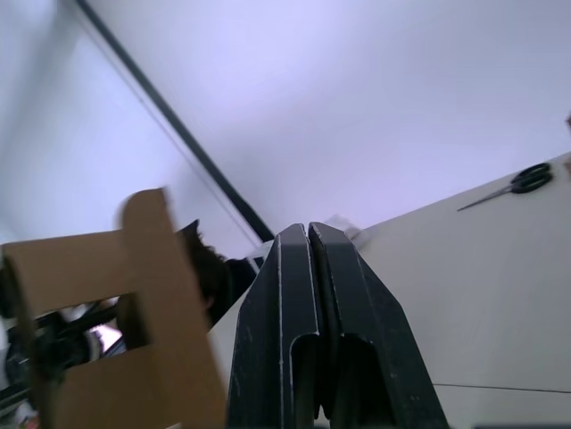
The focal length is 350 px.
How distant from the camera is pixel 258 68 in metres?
0.81

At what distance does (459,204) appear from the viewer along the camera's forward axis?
61.5cm

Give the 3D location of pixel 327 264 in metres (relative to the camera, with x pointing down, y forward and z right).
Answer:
(0.011, 0.073, 0.009)

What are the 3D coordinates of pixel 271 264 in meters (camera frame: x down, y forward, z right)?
(0.011, 0.075, -0.003)

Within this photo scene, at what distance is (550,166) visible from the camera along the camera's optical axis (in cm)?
52.2

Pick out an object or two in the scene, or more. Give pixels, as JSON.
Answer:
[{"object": "box", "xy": [107, 313]}]

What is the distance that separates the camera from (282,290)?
0.07m

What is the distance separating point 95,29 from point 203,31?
1.181 ft

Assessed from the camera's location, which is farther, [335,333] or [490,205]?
[490,205]

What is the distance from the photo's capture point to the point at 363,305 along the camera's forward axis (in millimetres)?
64

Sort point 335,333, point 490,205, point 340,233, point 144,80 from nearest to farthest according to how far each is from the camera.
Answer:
point 335,333
point 340,233
point 490,205
point 144,80

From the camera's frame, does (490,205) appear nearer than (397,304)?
No

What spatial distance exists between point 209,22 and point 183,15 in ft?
0.26

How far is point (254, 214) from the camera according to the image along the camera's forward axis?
1.00 meters

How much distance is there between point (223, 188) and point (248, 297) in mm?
960

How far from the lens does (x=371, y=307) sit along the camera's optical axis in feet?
0.21

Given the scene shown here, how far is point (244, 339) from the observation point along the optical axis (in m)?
0.06
